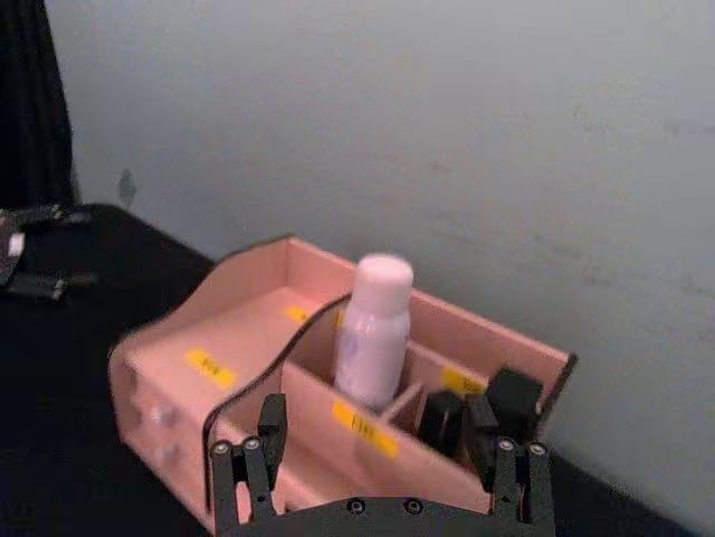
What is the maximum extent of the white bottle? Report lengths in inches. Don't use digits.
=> Four inches.
